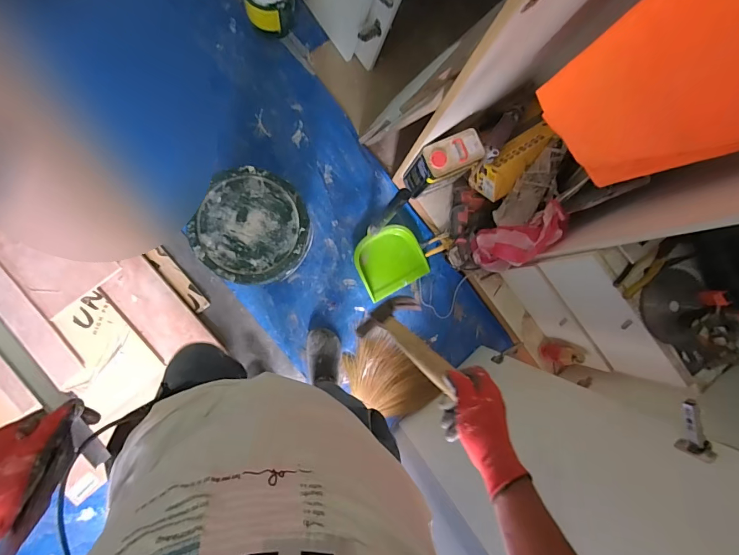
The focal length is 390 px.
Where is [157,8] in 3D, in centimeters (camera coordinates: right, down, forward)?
(-69.0, -87.4, 125.4)

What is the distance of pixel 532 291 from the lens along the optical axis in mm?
1203

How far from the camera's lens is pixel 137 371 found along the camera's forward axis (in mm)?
1231

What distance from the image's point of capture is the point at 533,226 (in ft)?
3.614

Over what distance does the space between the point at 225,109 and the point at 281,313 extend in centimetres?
73.3

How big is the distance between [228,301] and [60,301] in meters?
0.477

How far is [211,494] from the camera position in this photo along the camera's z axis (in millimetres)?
257

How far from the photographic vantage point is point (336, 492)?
0.278 meters

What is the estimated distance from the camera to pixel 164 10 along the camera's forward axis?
1.262 metres

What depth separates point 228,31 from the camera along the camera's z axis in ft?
4.393

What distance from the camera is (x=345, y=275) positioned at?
53.58 inches

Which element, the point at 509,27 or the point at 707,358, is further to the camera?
the point at 707,358

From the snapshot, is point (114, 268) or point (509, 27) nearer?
point (509, 27)

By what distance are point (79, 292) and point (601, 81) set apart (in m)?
1.475

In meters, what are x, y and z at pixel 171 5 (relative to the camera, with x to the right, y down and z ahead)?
(-0.652, -0.894, 1.270)

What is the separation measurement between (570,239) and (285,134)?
991 millimetres

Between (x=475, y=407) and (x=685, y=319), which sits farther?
(x=685, y=319)

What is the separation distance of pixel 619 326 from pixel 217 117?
1.376 meters

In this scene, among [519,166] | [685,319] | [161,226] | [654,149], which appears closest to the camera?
[654,149]

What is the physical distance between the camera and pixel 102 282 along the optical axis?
120.3 centimetres

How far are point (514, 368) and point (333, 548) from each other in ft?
3.599

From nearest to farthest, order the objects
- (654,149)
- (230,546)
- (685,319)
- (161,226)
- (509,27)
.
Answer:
(230,546) → (509,27) → (654,149) → (685,319) → (161,226)

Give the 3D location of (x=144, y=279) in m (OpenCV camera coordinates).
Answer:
(-0.718, 0.006, 1.230)
